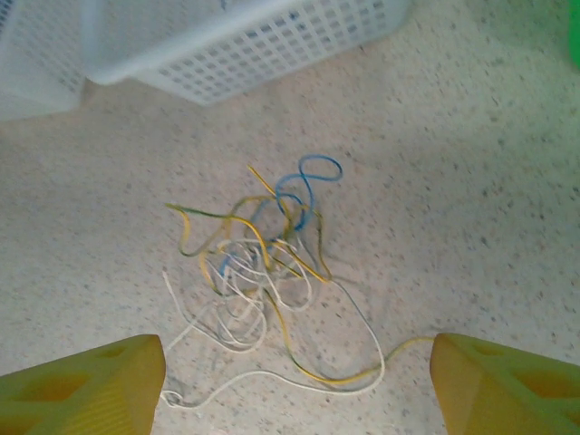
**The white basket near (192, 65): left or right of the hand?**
left

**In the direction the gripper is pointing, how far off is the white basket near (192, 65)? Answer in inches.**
8.3 inches

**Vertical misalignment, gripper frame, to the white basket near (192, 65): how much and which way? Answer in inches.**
up 2.4 inches

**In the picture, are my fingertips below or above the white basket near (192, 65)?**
below

